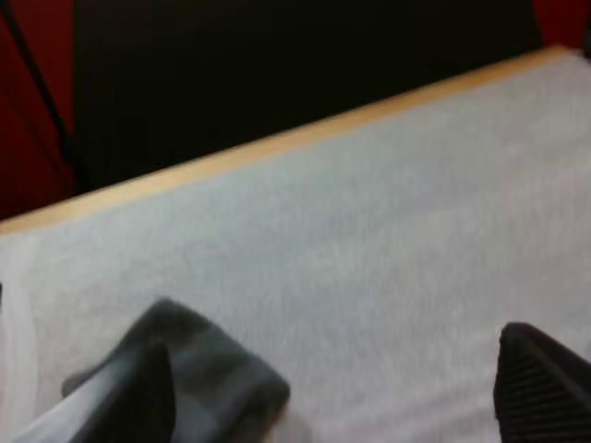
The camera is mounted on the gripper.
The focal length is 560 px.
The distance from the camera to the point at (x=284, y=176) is 75.3 centimeters.
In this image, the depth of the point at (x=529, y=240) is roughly 57.1 centimeters.
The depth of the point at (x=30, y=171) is 113.4 centimeters.
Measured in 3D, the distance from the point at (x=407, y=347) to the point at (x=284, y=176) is 33.3 centimeters.
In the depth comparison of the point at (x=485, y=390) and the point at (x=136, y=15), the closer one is the point at (x=485, y=390).
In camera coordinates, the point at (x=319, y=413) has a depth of 46.2 centimeters.
